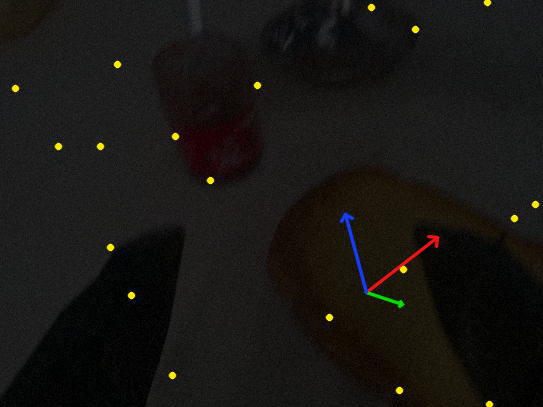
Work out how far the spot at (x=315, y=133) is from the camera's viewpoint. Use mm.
Depth: 256 millimeters.
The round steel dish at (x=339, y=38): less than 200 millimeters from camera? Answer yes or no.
No
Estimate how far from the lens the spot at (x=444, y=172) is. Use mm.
Roughly 221 millimeters from the viewpoint.
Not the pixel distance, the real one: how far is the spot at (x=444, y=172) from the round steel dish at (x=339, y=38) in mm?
Looks like 187 millimeters.
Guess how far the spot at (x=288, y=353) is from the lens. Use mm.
Close to 163 millimeters.
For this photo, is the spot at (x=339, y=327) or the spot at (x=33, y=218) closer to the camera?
The spot at (x=339, y=327) sits closer.
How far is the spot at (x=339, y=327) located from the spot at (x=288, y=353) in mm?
It comes to 32 millimeters.
